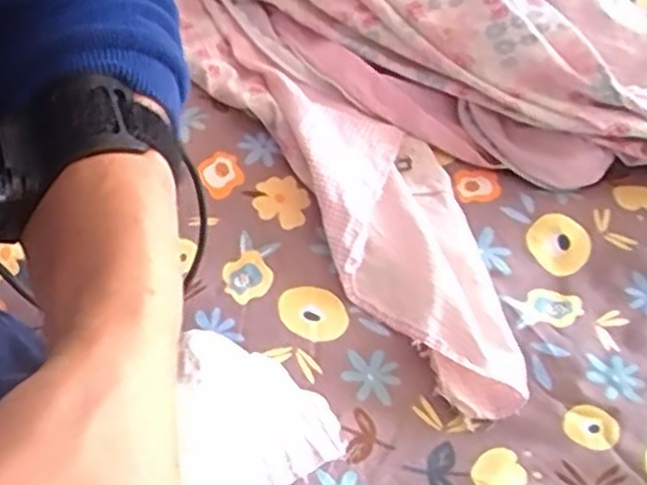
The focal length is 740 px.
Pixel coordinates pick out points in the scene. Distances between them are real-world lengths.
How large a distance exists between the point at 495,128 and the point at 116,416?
0.526 meters

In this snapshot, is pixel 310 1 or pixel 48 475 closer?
pixel 48 475

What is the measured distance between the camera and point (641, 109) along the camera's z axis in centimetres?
61.5

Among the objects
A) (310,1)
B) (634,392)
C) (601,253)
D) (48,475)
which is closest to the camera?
(48,475)

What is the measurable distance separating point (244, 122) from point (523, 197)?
23.7 cm

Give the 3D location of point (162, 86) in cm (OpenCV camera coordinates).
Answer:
(-6.5, -6.2, 28.9)

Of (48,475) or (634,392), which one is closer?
(48,475)

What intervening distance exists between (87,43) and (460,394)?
13.16 inches

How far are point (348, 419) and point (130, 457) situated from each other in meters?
0.313

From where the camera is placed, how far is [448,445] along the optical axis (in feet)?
1.598

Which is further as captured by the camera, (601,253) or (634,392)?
(601,253)

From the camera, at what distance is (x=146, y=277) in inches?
8.75

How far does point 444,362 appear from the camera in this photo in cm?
50.3

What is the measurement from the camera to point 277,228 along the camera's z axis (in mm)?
571

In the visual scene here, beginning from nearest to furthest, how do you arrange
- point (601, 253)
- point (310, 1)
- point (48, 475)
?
point (48, 475) < point (601, 253) < point (310, 1)

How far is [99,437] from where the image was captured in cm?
18.2

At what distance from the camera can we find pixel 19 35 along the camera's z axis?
0.876 feet

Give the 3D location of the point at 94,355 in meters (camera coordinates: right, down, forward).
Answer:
(-0.064, 0.032, 0.198)

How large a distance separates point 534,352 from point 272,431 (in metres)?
0.209

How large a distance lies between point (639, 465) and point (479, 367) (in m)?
0.108

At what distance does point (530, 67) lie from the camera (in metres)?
0.616

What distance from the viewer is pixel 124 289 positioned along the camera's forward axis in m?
0.216

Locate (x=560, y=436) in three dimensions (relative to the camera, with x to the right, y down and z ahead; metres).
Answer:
(0.144, 0.122, 0.497)
